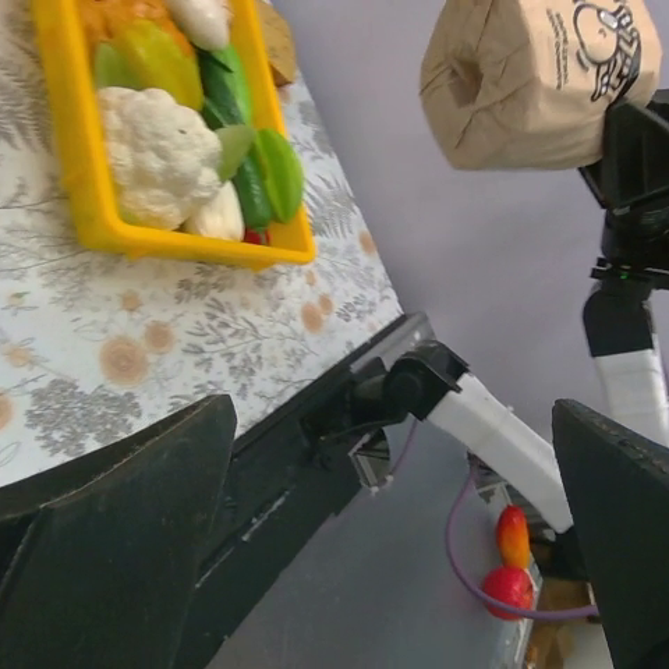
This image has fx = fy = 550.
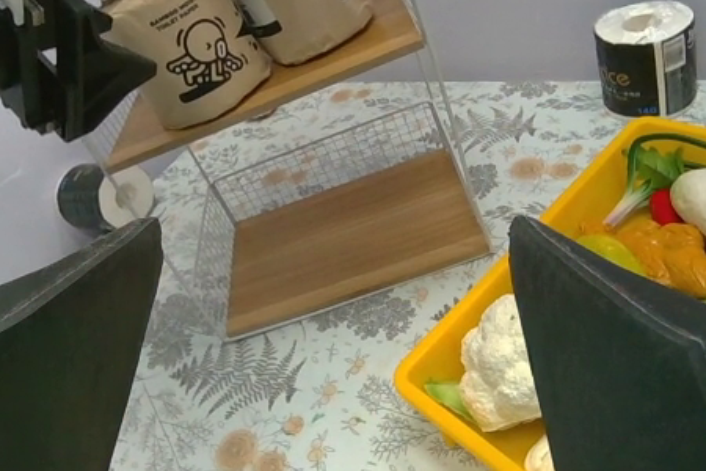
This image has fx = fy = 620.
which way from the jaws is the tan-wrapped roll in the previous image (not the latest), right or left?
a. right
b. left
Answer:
a
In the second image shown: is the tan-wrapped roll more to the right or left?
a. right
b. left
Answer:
b
